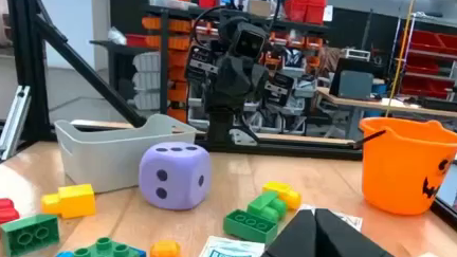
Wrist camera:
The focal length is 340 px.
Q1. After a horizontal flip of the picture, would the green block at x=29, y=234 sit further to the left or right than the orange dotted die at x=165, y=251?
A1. Right

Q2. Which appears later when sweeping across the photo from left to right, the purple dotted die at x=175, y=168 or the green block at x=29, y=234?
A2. The purple dotted die

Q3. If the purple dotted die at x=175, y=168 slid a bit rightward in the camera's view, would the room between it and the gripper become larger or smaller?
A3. Smaller

